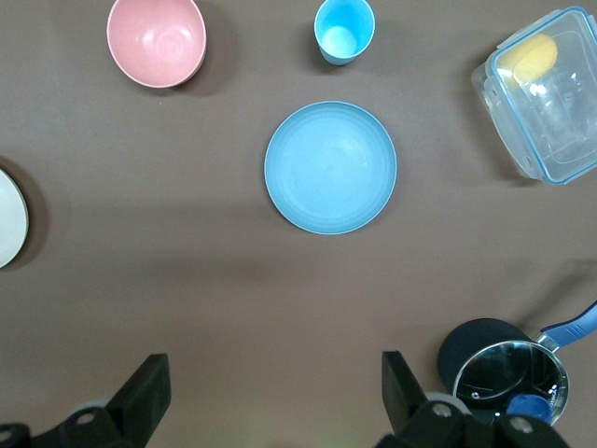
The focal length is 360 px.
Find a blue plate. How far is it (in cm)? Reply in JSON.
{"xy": [330, 156], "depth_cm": 55.5}
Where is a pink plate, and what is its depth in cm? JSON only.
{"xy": [156, 36], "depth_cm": 52.2}
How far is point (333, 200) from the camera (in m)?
0.566
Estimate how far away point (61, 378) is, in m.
0.639
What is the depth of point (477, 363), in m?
0.547
